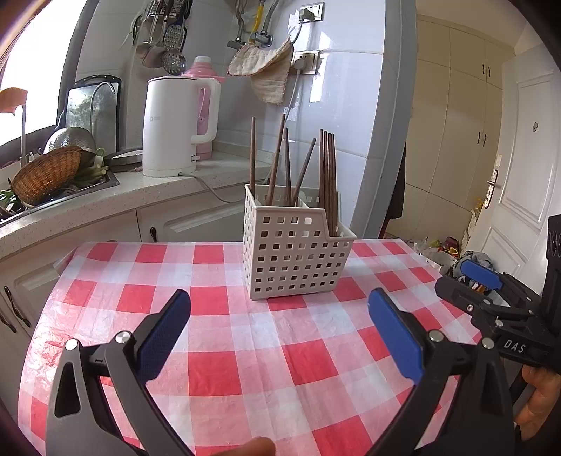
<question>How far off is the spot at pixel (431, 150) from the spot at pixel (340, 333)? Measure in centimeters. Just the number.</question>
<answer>223.6</answer>
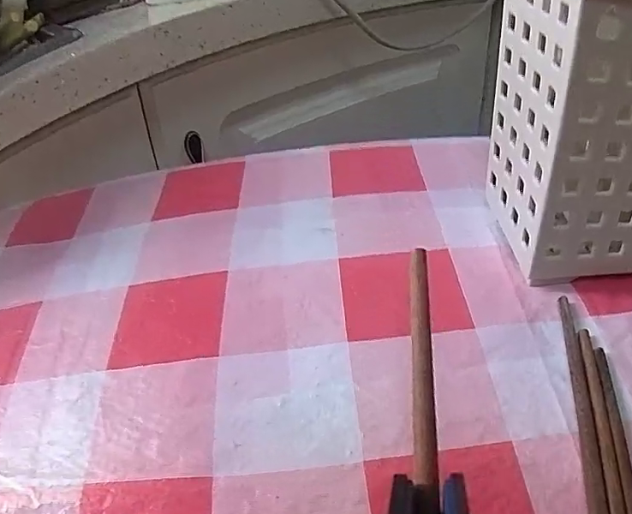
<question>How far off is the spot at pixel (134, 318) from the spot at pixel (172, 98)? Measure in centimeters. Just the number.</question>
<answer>24.9</answer>
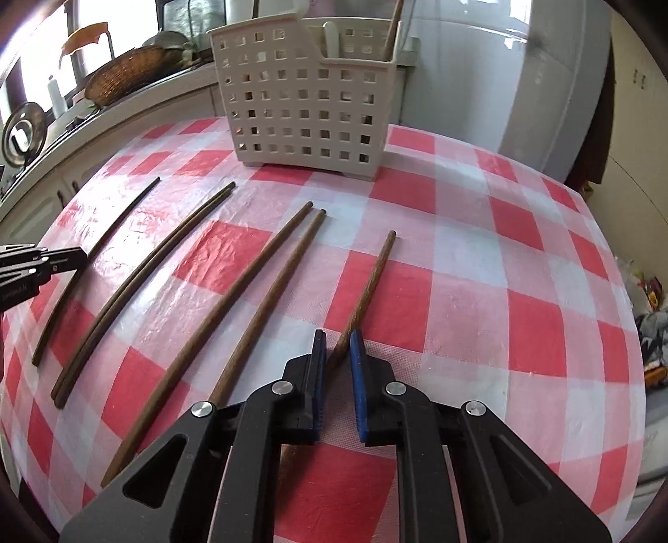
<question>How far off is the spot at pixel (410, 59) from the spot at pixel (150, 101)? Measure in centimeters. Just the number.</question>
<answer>57.2</answer>
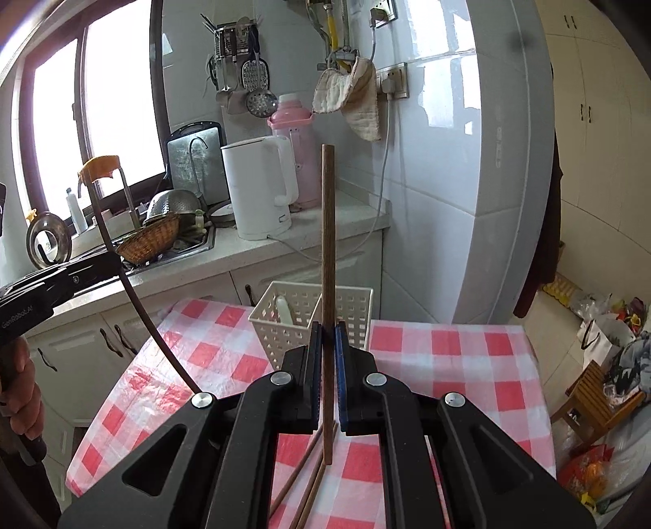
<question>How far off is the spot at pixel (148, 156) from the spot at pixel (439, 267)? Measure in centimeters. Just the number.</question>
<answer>131.3</answer>
